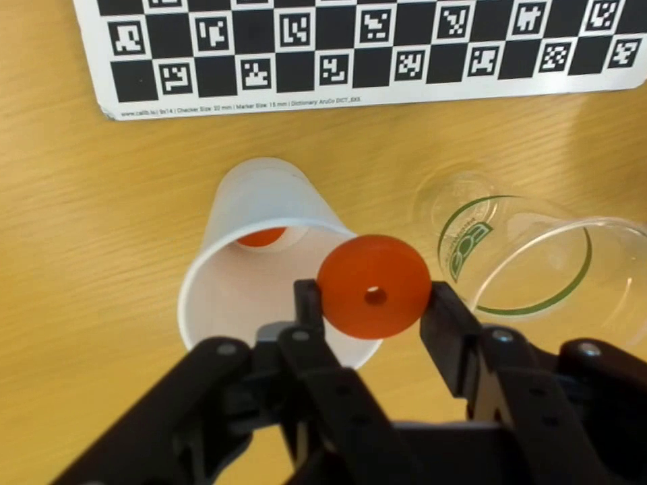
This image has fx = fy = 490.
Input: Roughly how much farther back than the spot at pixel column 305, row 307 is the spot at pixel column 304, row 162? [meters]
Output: 0.141
